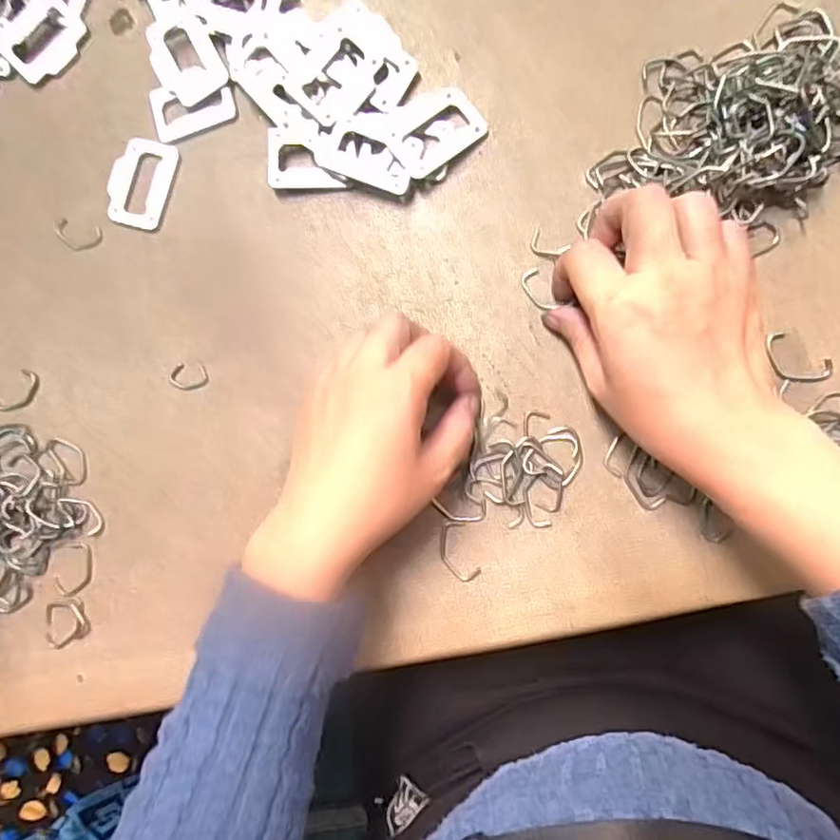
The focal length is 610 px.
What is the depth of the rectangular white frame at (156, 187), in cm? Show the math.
Endpoints: (151, 140), (128, 227)
Actual span ≈ 5.5 cm
Span in the image = √((151 − 128)² + (227 − 140)²) = 90 px
Distance = focal length × actual span / span in the image = 610 × 5.5 / 90 = 37.3 cm
